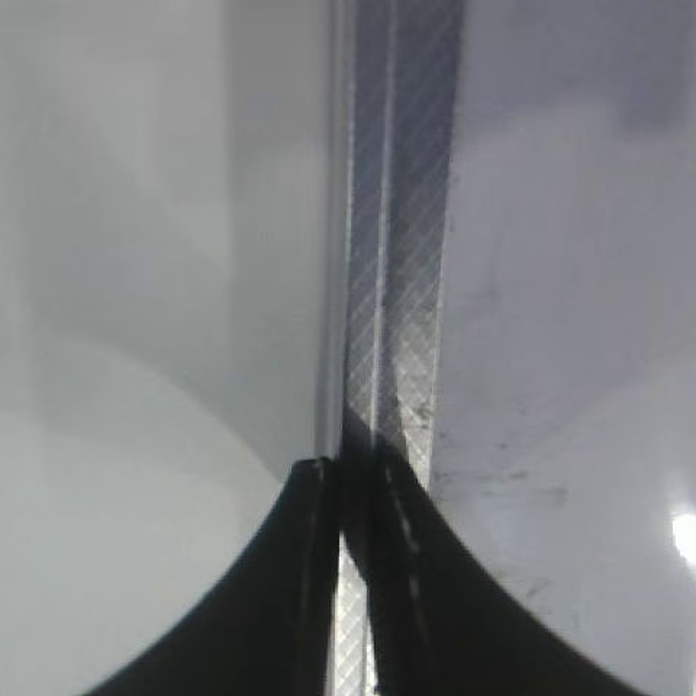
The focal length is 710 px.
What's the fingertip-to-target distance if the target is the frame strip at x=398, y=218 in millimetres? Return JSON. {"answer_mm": 53}
